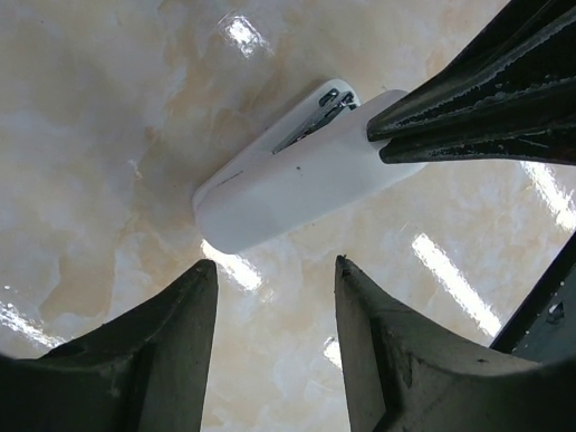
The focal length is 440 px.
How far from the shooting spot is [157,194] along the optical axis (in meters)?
0.210

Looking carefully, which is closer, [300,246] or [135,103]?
[135,103]

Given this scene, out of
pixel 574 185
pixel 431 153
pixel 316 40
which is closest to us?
pixel 431 153

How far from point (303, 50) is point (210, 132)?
66 mm

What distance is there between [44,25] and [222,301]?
6.05 inches

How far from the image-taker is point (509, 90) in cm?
10.2

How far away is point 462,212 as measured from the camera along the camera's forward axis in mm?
290

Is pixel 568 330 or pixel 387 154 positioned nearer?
pixel 387 154

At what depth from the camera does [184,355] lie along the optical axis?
101 millimetres

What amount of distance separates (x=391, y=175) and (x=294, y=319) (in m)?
0.132

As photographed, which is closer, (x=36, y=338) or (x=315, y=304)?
(x=36, y=338)

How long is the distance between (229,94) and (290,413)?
18.7 centimetres

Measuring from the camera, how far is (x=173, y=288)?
114 millimetres

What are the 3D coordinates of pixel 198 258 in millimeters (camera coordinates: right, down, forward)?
(-46, 22, 223)

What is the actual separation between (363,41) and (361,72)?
0.64 inches

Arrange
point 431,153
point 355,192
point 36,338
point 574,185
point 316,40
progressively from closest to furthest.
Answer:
1. point 431,153
2. point 355,192
3. point 36,338
4. point 316,40
5. point 574,185

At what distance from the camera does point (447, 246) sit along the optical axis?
0.289m

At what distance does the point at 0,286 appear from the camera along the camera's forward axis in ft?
0.618

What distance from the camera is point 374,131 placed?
0.448 ft

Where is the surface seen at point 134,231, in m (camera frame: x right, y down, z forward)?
(-0.074, 0.008, 0.208)

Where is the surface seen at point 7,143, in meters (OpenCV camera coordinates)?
(-0.121, -0.031, 0.181)

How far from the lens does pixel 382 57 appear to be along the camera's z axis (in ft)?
0.814

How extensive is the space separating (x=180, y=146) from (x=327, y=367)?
0.157 m
